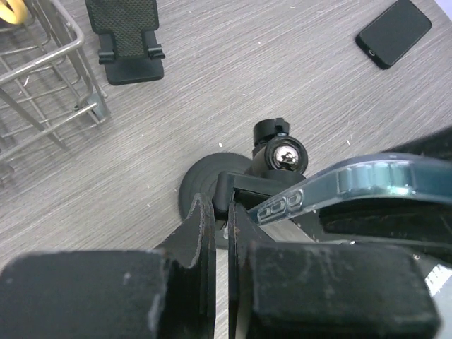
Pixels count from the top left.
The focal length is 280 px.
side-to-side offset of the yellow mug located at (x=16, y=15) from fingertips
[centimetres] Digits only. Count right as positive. -20
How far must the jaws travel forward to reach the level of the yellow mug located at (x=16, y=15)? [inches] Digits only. 8
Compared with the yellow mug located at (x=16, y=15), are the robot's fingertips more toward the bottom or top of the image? bottom
